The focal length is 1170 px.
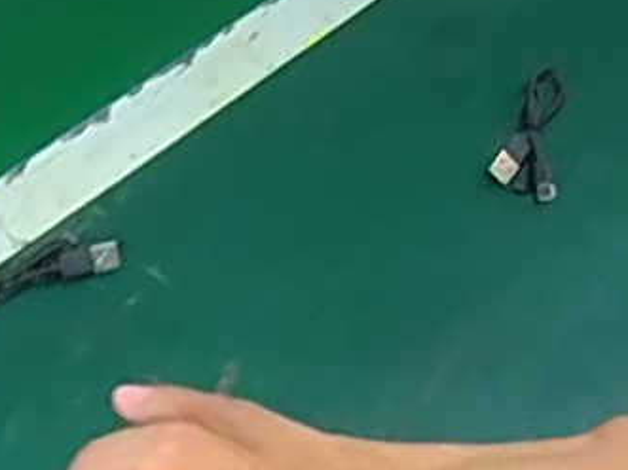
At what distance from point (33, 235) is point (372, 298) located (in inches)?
6.46

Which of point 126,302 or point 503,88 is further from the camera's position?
point 503,88

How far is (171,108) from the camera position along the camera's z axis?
0.60m

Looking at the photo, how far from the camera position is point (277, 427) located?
35.5cm

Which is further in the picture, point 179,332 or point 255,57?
point 255,57

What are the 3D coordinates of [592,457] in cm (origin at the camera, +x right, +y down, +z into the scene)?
(8.0, 6.4, 33.7)

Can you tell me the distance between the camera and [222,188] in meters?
0.57

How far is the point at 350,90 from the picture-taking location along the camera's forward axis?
0.60m

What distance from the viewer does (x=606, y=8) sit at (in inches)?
24.73

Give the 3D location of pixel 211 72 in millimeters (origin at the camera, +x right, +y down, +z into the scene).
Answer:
(-54, -85, 617)

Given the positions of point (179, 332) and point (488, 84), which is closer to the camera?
point (179, 332)

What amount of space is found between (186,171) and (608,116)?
214mm

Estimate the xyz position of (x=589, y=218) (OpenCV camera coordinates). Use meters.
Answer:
(0.133, -0.008, 0.561)

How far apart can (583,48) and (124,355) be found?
0.936 ft

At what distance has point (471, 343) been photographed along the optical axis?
1.790 feet

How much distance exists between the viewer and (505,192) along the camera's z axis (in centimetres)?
57.1

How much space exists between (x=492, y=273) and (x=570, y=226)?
46 millimetres

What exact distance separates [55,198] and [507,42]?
0.24 m

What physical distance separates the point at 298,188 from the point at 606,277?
0.15 meters

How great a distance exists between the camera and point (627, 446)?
34.1 cm

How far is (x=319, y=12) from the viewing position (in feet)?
2.11
